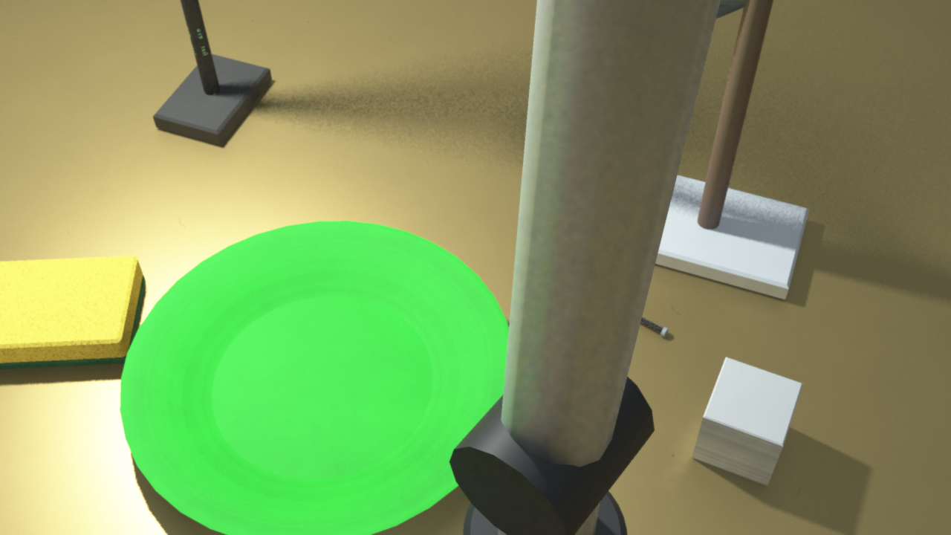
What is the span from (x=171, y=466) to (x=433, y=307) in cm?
19.1

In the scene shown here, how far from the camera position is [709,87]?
2.825ft

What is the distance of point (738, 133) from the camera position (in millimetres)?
675

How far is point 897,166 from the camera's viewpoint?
0.80 meters

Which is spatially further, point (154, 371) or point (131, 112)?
point (131, 112)

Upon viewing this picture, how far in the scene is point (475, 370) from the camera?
66.8 cm

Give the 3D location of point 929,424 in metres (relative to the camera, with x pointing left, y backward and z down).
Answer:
(-0.277, -0.656, 0.096)

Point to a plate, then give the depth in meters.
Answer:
[313,380], 0.676 meters

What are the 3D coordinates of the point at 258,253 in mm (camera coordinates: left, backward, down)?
(147, -726, -9)

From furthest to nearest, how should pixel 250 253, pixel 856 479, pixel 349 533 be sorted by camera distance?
pixel 250 253, pixel 856 479, pixel 349 533

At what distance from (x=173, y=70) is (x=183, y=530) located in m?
0.42

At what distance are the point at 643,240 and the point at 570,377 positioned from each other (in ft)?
0.26

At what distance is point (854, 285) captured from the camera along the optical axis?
28.63 inches

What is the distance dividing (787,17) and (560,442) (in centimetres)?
59.2

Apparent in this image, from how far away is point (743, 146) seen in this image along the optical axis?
81.6 cm

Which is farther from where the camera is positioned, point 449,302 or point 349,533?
point 449,302

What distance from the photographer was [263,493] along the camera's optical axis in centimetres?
61.9

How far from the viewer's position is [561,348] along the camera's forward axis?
1.324ft
